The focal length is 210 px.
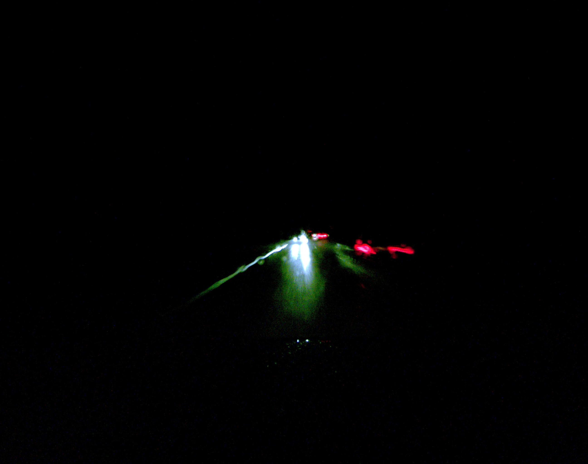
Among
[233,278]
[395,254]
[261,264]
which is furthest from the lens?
[261,264]

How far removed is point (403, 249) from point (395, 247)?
22 cm

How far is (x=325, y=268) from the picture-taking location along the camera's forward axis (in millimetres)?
9499

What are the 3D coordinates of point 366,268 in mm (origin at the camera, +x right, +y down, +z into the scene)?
(2492, 1192, 7252)

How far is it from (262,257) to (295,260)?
247 cm

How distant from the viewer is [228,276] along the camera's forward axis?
25.1 ft

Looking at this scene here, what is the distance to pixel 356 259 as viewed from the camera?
8001mm

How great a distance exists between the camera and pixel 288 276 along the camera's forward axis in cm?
808

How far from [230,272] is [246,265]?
2.06 meters

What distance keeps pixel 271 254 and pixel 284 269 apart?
23.5 feet

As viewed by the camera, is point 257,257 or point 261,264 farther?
point 257,257

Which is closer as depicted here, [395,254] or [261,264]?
[395,254]

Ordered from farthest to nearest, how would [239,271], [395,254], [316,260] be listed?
[316,260] → [239,271] → [395,254]

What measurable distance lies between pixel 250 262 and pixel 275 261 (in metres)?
1.83

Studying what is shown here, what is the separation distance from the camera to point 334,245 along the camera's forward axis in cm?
2559

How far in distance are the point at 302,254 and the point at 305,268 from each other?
20.5 ft

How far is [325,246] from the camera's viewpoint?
2463 cm

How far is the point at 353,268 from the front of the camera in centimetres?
896

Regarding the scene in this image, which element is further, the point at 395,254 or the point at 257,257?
the point at 257,257

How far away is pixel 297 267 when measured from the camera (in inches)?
404

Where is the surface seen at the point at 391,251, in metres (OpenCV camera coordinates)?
(2.92, 0.52, 6.26)

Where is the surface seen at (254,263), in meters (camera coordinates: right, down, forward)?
(-2.23, 1.59, 11.27)

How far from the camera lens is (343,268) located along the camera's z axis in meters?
9.28
